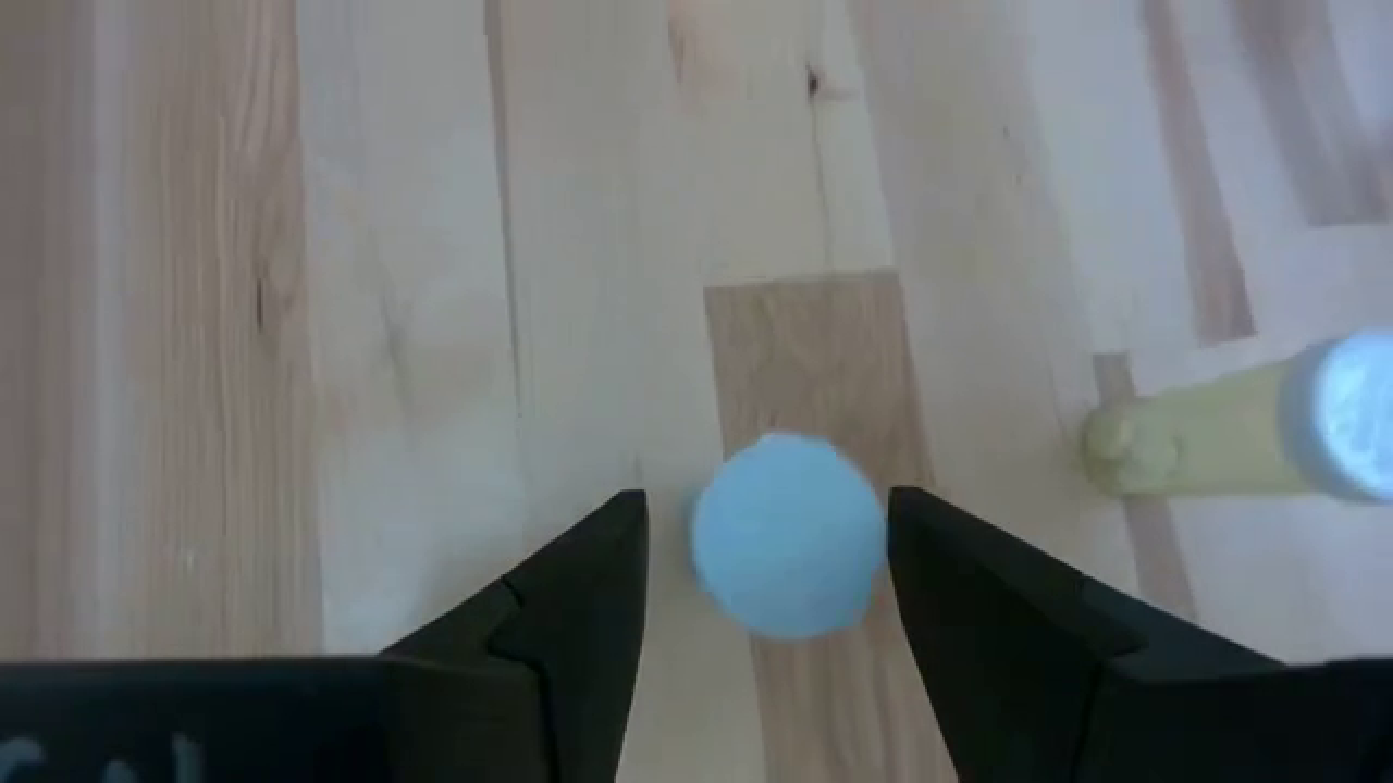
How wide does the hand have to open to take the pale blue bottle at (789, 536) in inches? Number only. 1.0
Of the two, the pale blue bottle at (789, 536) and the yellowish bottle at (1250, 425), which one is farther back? yellowish bottle
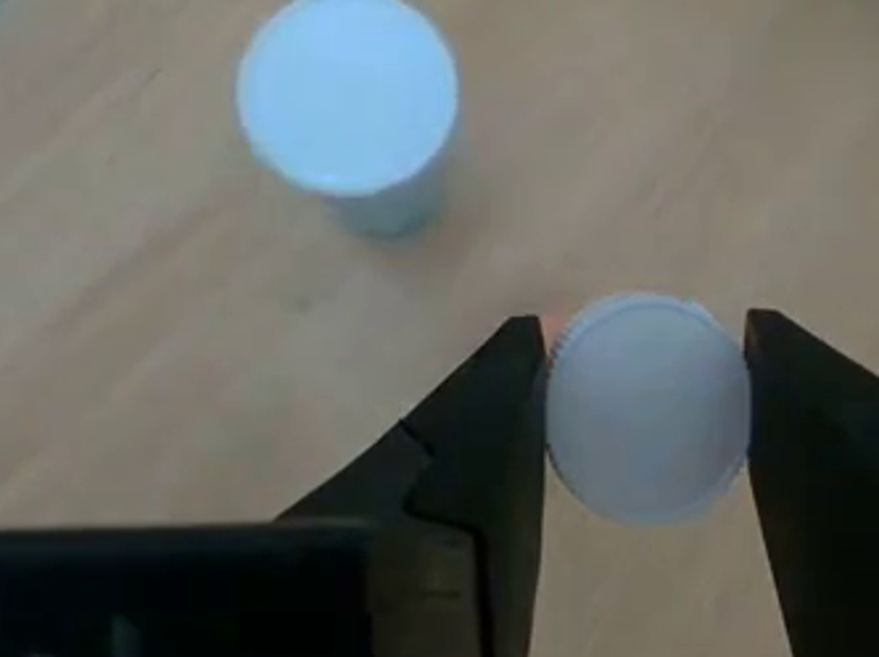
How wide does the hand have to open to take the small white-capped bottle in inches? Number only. 0.9
